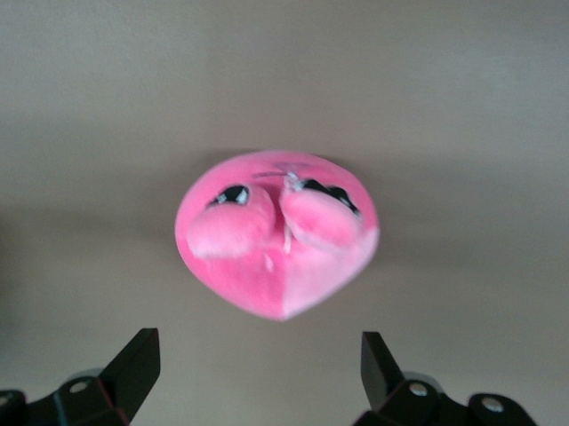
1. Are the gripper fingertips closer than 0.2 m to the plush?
Yes.
